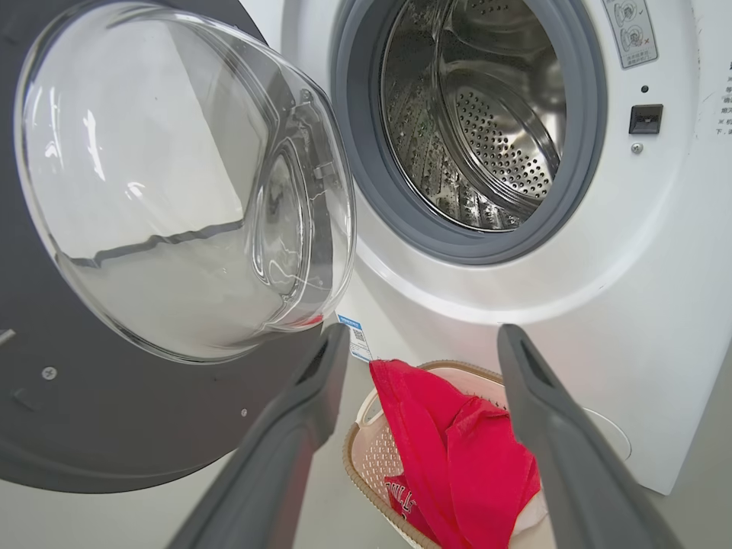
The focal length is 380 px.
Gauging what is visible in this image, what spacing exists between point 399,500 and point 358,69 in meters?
0.533

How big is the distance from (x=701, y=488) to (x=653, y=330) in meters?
0.293

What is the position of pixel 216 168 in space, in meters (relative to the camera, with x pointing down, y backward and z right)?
(-0.078, -0.298, -0.109)

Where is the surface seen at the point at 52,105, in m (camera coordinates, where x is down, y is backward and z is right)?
(-0.087, -0.215, -0.162)

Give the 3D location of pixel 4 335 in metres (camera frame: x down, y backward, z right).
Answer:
(0.030, -0.196, -0.175)

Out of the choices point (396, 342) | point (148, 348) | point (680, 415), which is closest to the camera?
point (148, 348)

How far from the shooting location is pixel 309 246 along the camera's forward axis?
37.5cm

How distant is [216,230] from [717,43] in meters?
0.359

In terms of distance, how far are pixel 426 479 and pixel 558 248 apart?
311 mm

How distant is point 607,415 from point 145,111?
525 millimetres

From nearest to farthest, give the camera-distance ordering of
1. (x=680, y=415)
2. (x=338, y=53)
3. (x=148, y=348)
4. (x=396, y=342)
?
(x=148, y=348)
(x=680, y=415)
(x=338, y=53)
(x=396, y=342)

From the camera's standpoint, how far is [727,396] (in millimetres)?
510

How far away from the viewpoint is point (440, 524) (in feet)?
1.341

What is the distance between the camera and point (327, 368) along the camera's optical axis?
0.088 meters

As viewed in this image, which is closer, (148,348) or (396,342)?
(148,348)

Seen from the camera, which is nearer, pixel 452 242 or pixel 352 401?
pixel 452 242

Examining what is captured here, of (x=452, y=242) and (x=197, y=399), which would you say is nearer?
(x=197, y=399)

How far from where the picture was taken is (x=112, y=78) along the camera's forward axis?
24.3 centimetres

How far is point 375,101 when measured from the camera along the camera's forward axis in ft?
1.756

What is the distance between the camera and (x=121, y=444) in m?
0.251

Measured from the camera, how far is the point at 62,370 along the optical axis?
22.0cm

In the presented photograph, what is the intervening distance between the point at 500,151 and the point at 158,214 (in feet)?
2.171

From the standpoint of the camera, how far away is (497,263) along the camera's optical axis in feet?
1.462
